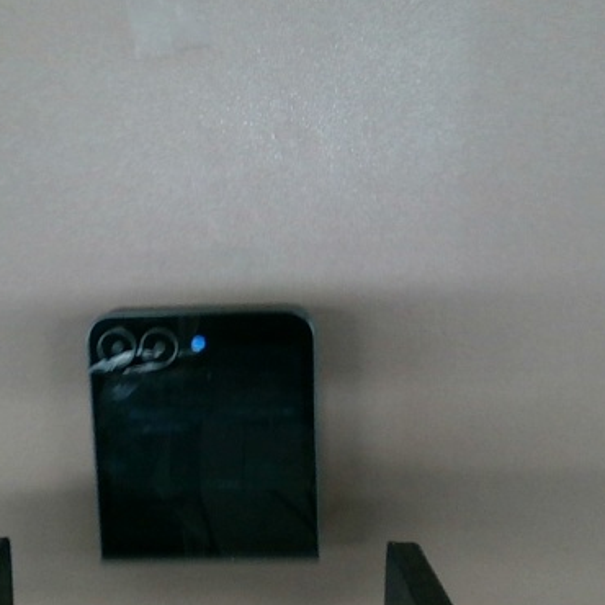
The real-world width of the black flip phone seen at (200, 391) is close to 0.066 m.
